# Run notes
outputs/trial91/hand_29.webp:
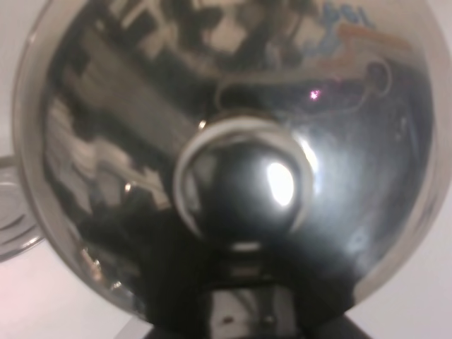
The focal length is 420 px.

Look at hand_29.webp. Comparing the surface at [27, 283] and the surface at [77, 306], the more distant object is the surface at [77, 306].
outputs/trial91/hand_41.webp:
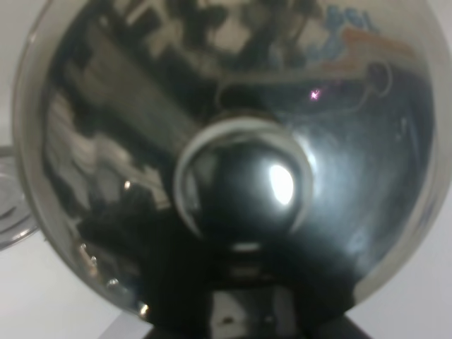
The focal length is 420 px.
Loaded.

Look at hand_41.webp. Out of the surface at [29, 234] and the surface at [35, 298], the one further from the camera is the surface at [35, 298].
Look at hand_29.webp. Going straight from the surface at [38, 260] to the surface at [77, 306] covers 5.3 inches.
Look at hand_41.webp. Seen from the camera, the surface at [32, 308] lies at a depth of 15.8 inches.
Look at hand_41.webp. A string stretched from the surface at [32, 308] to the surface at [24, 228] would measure 5.8 inches.
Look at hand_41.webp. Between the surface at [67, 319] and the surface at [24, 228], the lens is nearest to the surface at [24, 228].
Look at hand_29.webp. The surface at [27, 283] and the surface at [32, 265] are 1.0 inches apart.
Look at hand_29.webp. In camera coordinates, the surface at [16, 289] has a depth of 13.3 inches.
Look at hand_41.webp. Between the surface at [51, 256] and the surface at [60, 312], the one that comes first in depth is the surface at [51, 256].
